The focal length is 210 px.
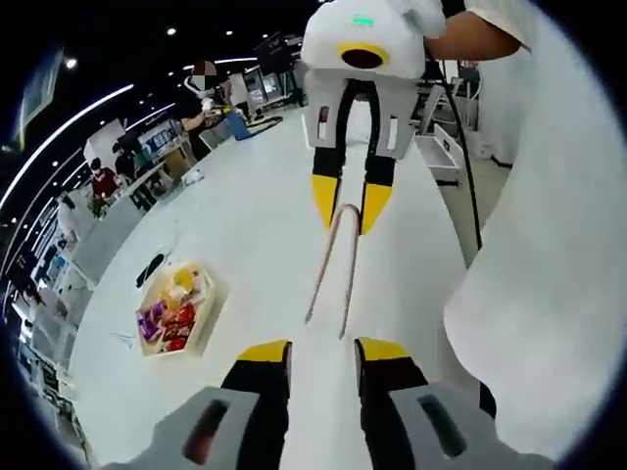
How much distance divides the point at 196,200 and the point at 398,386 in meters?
0.76

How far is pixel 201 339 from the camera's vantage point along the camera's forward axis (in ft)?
0.86

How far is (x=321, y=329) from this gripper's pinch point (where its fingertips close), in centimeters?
13.1

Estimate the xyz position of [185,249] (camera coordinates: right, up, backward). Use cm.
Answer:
(-33.2, -1.5, -44.0)

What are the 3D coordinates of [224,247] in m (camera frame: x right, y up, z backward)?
(-0.196, -0.008, -0.402)

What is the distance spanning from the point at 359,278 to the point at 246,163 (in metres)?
0.68

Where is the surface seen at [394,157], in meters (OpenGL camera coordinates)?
(0.057, 0.065, -0.139)

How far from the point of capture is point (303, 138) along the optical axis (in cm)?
77.8

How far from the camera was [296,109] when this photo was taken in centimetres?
148.9

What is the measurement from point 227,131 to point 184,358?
61.92 inches

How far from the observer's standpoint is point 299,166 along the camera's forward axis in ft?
1.89

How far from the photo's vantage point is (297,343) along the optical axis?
0.775 ft

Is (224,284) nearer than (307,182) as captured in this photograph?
Yes

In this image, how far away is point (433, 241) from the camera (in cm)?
29.0

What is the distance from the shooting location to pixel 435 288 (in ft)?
0.78

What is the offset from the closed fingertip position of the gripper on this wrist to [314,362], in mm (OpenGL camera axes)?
(-2, -90, -90)

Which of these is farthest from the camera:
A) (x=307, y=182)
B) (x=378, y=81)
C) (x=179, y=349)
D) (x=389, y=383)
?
(x=307, y=182)

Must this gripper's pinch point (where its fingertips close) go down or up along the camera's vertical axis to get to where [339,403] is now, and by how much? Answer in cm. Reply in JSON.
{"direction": "down", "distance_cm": 12.3}

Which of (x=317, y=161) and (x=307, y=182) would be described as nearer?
(x=317, y=161)

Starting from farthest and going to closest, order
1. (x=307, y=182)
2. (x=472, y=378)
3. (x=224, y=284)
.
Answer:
(x=307, y=182), (x=224, y=284), (x=472, y=378)

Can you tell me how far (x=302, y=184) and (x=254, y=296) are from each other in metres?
0.31

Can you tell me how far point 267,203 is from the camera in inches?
18.68

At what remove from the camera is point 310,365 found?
0.697 feet

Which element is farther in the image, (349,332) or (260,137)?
(260,137)

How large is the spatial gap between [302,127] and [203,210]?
663 mm

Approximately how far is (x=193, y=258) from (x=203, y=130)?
1278 millimetres

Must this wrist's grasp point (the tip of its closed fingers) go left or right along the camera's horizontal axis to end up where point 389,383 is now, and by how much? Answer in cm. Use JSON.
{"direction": "right", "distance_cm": 3.0}
